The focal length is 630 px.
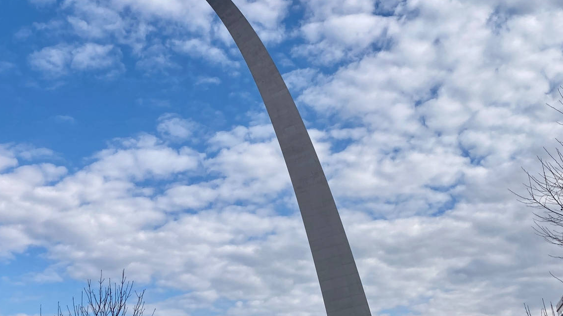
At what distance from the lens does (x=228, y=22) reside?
2949 cm

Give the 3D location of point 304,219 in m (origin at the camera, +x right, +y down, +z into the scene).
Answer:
(0.90, 2.47, 25.56)

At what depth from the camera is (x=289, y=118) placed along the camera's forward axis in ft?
88.4

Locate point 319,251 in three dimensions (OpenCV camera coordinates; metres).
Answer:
(1.45, 3.62, 24.76)

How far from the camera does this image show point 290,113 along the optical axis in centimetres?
2700

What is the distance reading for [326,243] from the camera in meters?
24.7

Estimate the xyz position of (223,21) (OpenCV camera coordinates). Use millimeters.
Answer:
(-2793, -6465, 29837)

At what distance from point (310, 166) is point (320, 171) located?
49 centimetres

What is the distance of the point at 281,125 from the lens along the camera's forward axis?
27058mm

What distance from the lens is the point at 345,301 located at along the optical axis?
2367cm

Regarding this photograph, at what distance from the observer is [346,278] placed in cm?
2390

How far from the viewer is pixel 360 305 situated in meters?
23.5

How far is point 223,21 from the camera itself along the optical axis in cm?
2984
